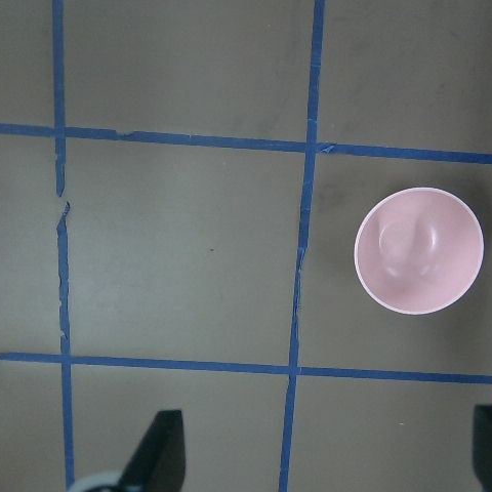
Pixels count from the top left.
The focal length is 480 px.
the bowl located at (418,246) approach depth from the fingertips ... 331 millimetres
the bowl side-to-side offset from the gripper axis ... right: 116 millimetres
